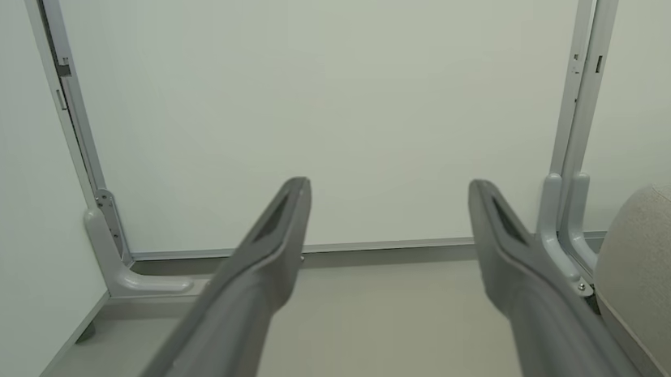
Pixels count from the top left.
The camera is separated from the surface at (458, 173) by 846 mm.
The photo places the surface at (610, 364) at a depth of 57 mm.
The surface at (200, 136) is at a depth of 812 mm.
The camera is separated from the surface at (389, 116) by 793 mm.
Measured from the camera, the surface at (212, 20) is 717 mm away.
